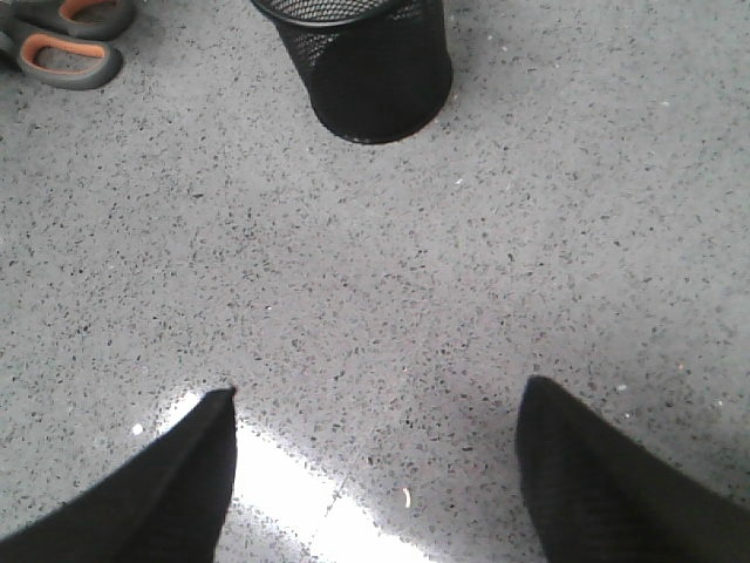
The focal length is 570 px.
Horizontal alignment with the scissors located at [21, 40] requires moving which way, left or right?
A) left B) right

A

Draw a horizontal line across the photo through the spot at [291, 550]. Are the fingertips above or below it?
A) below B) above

B

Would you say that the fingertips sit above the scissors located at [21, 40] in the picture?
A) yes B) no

B

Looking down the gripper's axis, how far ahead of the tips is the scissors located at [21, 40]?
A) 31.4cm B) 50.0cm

A

